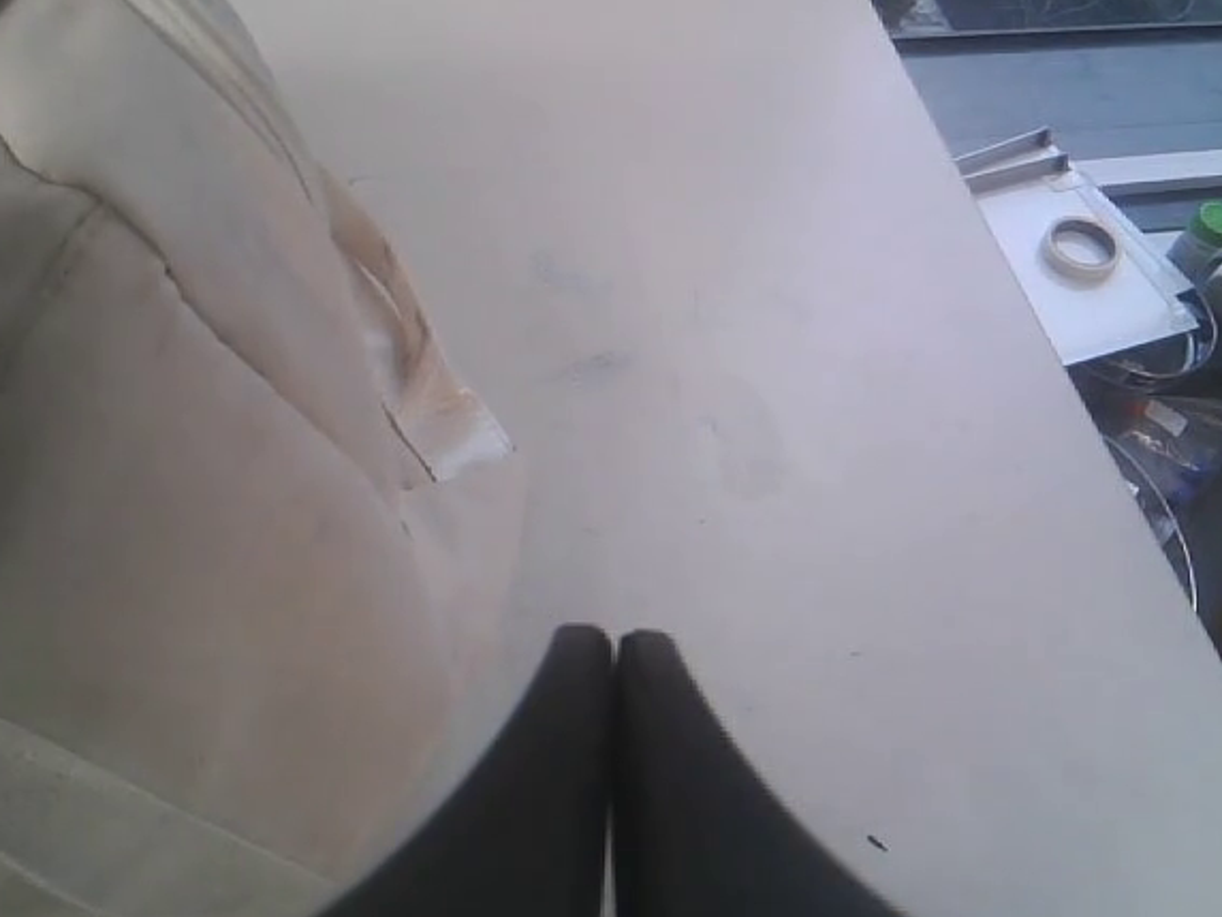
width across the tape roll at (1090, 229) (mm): 97
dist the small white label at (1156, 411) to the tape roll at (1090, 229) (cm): 26
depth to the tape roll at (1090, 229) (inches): 55
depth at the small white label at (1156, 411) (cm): 130
